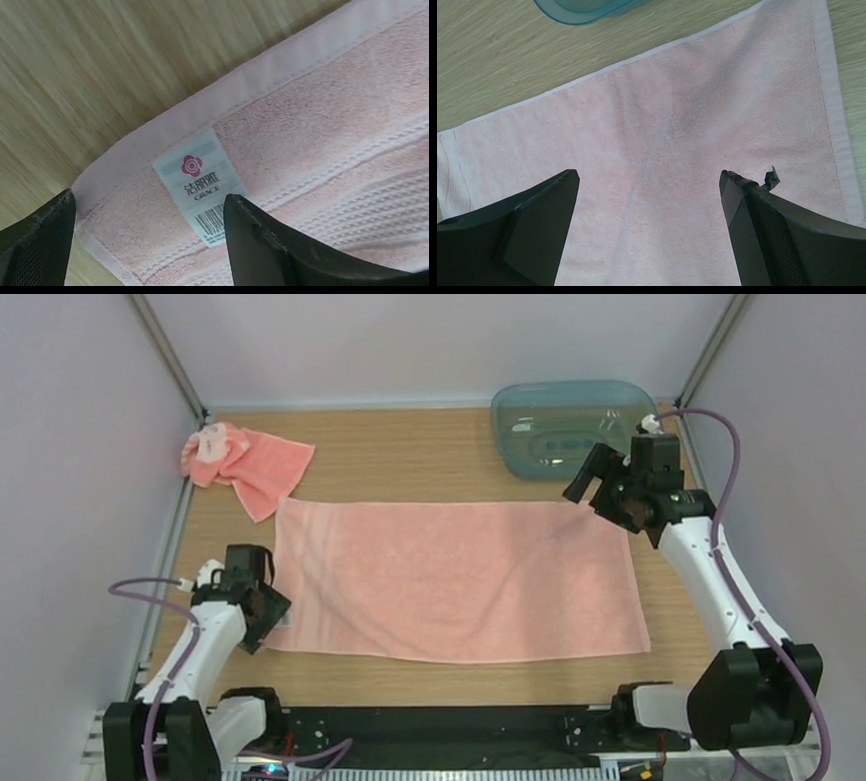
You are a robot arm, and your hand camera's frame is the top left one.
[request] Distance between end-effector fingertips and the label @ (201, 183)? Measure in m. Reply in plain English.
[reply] 0.028 meters in a straight line.
